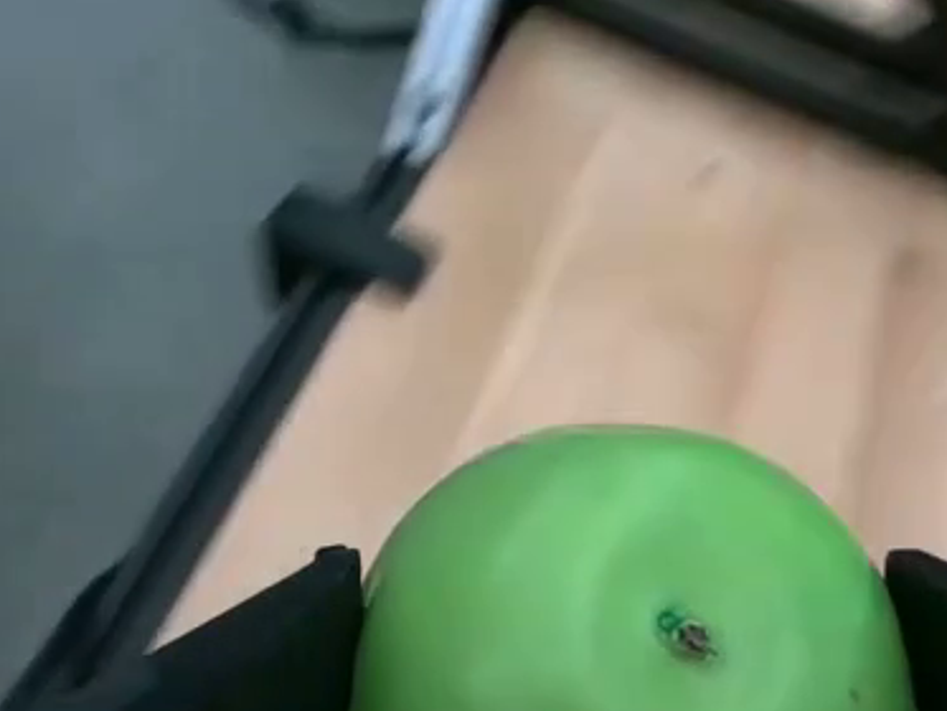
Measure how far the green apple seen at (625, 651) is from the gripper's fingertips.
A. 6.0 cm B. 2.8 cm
B. 2.8 cm
